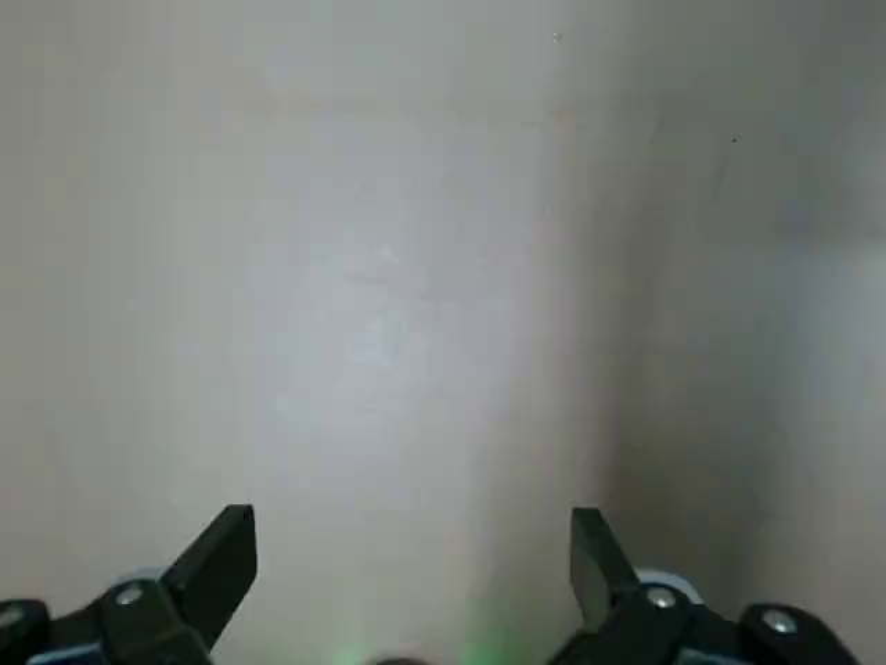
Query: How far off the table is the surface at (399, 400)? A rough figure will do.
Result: Approximately 0 cm.
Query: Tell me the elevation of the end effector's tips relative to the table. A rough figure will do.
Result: Approximately 41 cm.
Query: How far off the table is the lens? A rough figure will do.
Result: Approximately 55 cm.
